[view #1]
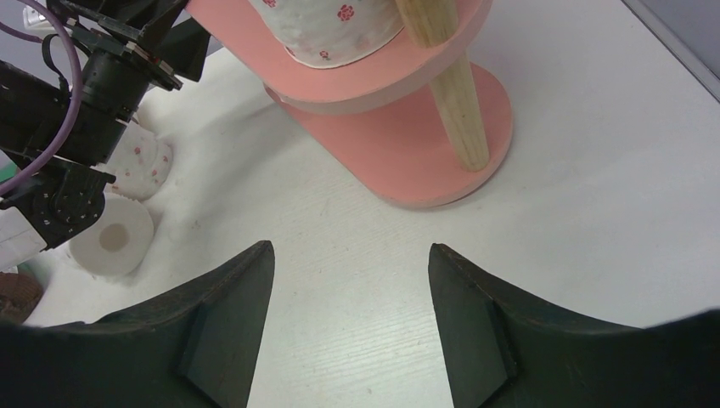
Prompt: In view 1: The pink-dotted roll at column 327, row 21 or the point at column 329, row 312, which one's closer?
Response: The pink-dotted roll at column 327, row 21

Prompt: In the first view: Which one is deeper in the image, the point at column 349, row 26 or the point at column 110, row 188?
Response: The point at column 110, row 188

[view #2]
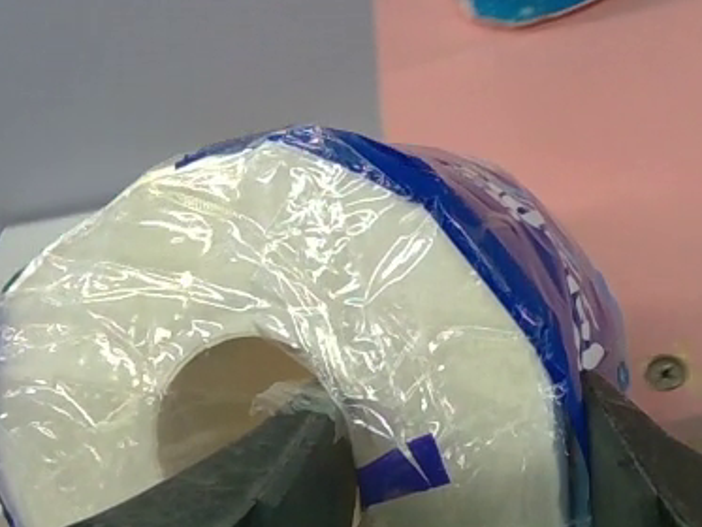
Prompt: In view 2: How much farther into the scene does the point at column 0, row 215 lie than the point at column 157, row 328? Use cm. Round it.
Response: 92 centimetres

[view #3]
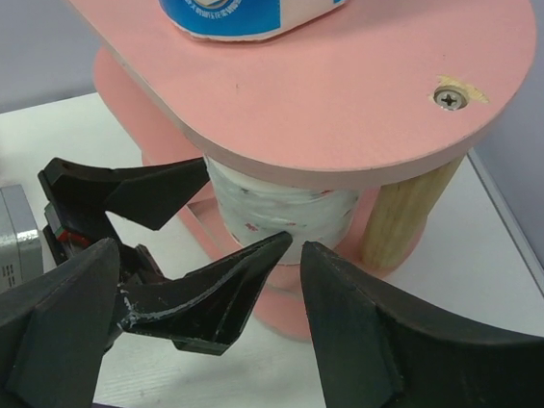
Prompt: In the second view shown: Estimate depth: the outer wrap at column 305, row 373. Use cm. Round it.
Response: 14 centimetres

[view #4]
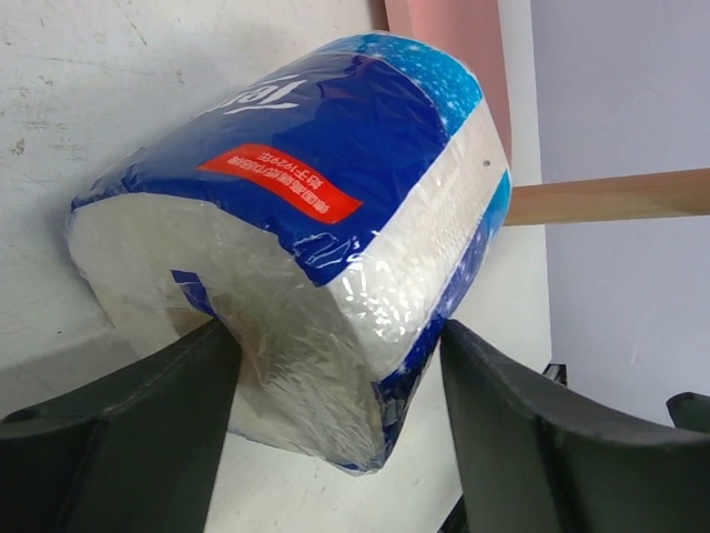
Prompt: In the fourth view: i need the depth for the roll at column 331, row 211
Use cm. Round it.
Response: 10 centimetres

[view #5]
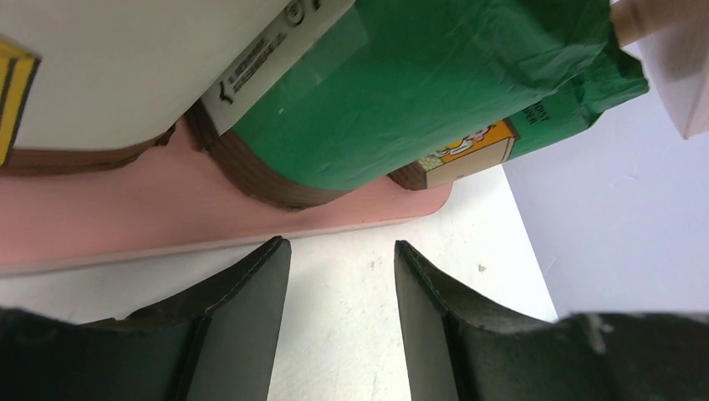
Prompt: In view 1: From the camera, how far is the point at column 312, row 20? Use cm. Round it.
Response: 21 centimetres

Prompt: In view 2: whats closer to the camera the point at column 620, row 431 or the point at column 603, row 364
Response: The point at column 620, row 431

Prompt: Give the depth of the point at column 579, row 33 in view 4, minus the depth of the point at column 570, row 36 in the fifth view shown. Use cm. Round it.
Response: 54 centimetres

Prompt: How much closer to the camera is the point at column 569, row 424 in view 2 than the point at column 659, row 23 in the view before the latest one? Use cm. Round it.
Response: 46 centimetres

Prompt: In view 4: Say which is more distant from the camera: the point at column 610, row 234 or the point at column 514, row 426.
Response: The point at column 610, row 234

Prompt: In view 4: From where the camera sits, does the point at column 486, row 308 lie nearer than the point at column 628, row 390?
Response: Yes

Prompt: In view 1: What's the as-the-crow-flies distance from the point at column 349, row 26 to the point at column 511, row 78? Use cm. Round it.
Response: 27 centimetres

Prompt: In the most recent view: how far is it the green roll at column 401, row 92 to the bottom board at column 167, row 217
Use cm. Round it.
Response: 10 centimetres

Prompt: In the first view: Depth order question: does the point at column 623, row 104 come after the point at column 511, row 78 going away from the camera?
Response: No

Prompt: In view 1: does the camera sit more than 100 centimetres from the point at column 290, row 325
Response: No

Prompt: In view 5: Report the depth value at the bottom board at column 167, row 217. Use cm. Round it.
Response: 14 centimetres

